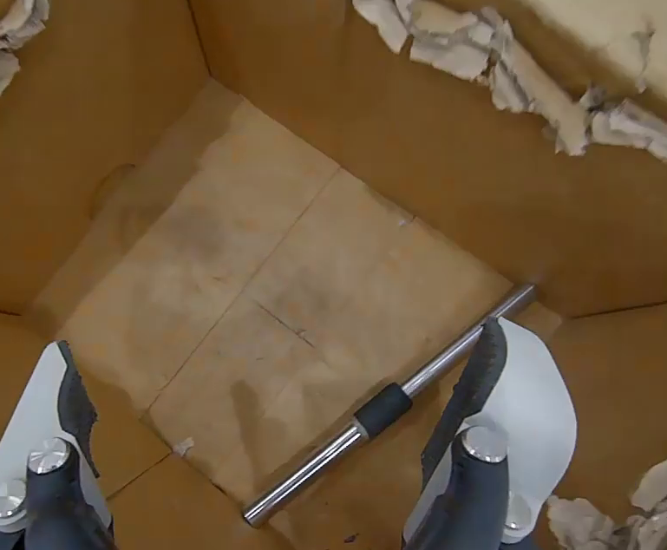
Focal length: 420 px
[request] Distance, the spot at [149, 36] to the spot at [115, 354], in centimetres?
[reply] 19.5cm.
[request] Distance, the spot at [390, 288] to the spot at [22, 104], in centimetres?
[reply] 22.4cm.
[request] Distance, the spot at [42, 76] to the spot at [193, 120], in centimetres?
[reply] 12.1cm.
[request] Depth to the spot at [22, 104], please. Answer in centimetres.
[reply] 17.9cm.
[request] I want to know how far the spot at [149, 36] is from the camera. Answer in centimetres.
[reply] 22.9cm.
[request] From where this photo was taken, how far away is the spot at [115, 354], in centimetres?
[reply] 26.1cm.
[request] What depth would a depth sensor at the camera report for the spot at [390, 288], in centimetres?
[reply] 28.4cm.
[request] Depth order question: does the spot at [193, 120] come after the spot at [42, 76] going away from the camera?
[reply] Yes.
